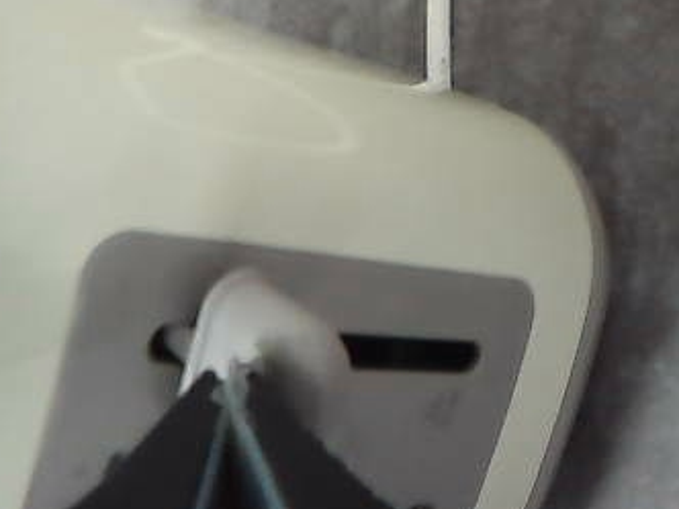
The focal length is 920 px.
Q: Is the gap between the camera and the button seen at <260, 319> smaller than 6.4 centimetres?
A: no
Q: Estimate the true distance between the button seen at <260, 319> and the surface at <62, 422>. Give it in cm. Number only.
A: 3.6
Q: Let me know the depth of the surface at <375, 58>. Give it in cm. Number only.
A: 31.5
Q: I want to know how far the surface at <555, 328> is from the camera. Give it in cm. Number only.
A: 20.9
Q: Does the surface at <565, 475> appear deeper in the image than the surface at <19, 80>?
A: yes
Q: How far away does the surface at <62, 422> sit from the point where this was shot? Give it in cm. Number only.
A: 14.0
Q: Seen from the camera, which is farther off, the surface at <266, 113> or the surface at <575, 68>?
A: surface at <575, 68>
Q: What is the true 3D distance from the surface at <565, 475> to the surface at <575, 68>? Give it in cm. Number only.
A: 10.8
